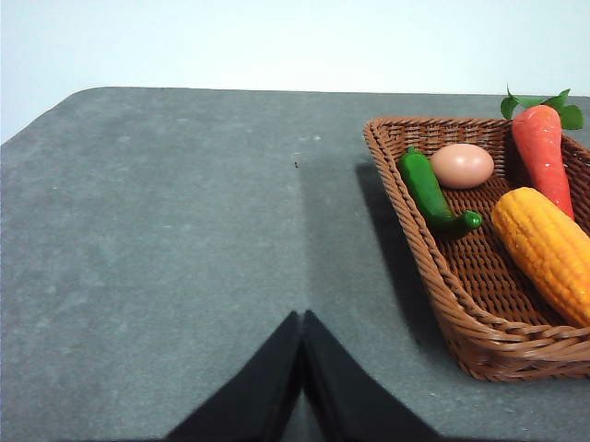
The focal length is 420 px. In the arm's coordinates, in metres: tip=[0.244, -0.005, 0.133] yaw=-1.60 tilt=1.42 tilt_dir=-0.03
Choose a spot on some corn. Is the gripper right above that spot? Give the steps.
Corn: at (546, 250)
Spot straight below the gripper: below the picture
Error right in the picture ≈ 0.159 m
Error up in the picture ≈ 0.136 m
Picture right, in the arm's axes = (cos(yaw), sin(yaw)) = (cos(-1.60), sin(-1.60)) = (-0.029, -1.000)
Picture up, in the arm's axes = (-sin(yaw), cos(yaw)) = (1.000, -0.029)
Move = error right · picture right + error up · picture up = 0.159 · (-0.029, -1.000) + 0.136 · (1.000, -0.029) = (0.131, -0.163) m
New position = tip + move = (0.244, -0.005) + (0.131, -0.163) = (0.375, -0.168) m
Length of the move = √(0.131² + (-0.163)²) = 0.209 m
Lined up (within 0.02 m)? 0.209 ≥ 0.02, so no
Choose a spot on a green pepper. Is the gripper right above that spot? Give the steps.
Green pepper: at (429, 189)
Spot straight below the gripper: below the picture
Error right in the picture ≈ 0.110 m
Error up in the picture ≈ 0.234 m
Picture right, in the arm's axes = (cos(yaw), sin(yaw)) = (cos(-1.60), sin(-1.60)) = (-0.029, -1.000)
Picture up, in the arm's axes = (-sin(yaw), cos(yaw)) = (1.000, -0.029)
Move = error right · picture right + error up · picture up = 0.110 · (-0.029, -1.000) + 0.234 · (1.000, -0.029) = (0.231, -0.117) m
New position = tip + move = (0.244, -0.005) + (0.231, -0.117) = (0.475, -0.122) m
Length of the move = √(0.231² + (-0.117)²) = 0.259 m
Lined up (within 0.02 m)? 0.259 ≥ 0.02, so no
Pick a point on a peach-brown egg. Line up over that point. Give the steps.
Peach-brown egg: at (461, 166)
Spot straight below the gripper: below the picture
Error right in the picture ≈ 0.151 m
Error up in the picture ≈ 0.276 m
Picture right, in the arm's axes = (cos(yaw), sin(yaw)) = (cos(-1.60), sin(-1.60)) = (-0.029, -1.000)
Picture up, in the arm's axes = (-sin(yaw), cos(yaw)) = (1.000, -0.029)
Move = error right · picture right + error up · picture up = 0.151 · (-0.029, -1.000) + 0.276 · (1.000, -0.029) = (0.272, -0.159) m
New position = tip + move = (0.244, -0.005) + (0.272, -0.159) = (0.516, -0.164) m
Length of the move = √(0.272² + (-0.159)²) = 0.315 m
Lined up already (within 0.02 m)? 0.315 ≥ 0.02, so no
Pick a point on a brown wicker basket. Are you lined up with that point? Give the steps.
Brown wicker basket: at (419, 250)
Spot straight below the gripper: below the picture
Error right in the picture ≈ 0.071 m
Error up in the picture ≈ 0.115 m
Picture right, in the arm's axes = (cos(yaw), sin(yaw)) = (cos(-1.60), sin(-1.60)) = (-0.029, -1.000)
Picture up, in the arm's axes = (-sin(yaw), cos(yaw)) = (1.000, -0.029)
Move = error right · picture right + error up · picture up = 0.071 · (-0.029, -1.000) + 0.115 · (1.000, -0.029) = (0.113, -0.074) m
New position = tip + move = (0.244, -0.005) + (0.113, -0.074) = (0.357, -0.079) m
Length of the move = √(0.113² + (-0.074)²) = 0.135 m
Lined up (within 0.02 m)? 0.135 ≥ 0.02, so no
